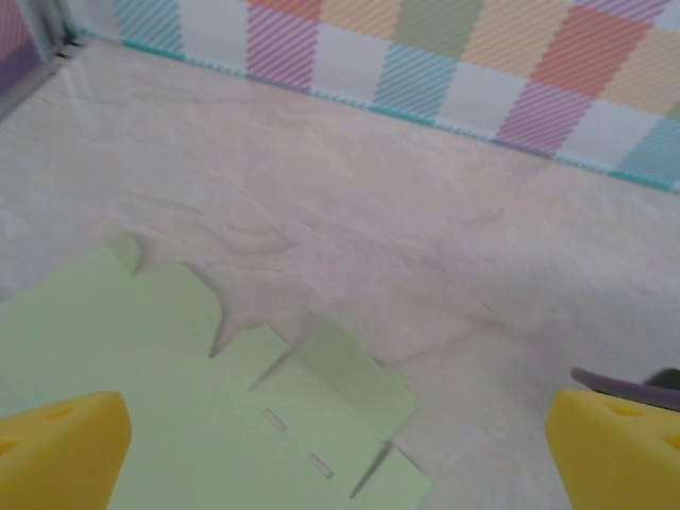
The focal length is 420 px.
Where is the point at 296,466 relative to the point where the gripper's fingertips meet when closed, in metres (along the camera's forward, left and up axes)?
(0.195, 0.026, -0.111)

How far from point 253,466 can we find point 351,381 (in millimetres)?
92

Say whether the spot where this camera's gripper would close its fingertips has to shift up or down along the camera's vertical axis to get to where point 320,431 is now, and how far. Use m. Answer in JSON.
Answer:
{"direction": "down", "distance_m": 0.093}

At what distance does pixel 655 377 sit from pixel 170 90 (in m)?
0.53

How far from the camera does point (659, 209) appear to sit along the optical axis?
52.8cm

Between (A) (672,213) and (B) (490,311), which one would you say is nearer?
(B) (490,311)

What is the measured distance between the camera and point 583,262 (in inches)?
17.72

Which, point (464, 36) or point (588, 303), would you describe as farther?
point (464, 36)

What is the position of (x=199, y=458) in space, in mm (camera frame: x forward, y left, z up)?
(280, 91, -136)

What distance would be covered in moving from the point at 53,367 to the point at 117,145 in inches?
9.37

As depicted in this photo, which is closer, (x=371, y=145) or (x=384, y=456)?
(x=384, y=456)

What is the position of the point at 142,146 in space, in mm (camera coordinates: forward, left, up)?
(435, 201, 116)

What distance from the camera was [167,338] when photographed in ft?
1.06

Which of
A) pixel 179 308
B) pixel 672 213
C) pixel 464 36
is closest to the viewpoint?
pixel 179 308

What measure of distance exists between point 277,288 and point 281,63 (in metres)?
0.33

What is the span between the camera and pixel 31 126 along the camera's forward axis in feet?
1.39

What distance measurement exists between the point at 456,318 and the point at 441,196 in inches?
6.09

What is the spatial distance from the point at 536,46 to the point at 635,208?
0.24m

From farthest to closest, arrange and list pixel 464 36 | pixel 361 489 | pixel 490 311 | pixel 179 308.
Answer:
pixel 464 36, pixel 490 311, pixel 179 308, pixel 361 489

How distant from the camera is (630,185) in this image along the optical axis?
54.8cm

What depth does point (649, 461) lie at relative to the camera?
2.55 inches

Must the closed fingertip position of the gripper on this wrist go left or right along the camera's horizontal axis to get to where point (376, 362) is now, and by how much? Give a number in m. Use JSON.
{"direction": "right", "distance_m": 0.033}

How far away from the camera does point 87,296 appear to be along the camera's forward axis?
0.33 meters

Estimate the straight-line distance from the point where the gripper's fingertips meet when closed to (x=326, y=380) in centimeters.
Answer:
23.9

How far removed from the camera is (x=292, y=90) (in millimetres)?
568

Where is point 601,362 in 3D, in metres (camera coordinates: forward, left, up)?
(0.380, -0.247, -0.098)

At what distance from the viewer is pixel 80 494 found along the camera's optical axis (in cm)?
7.7
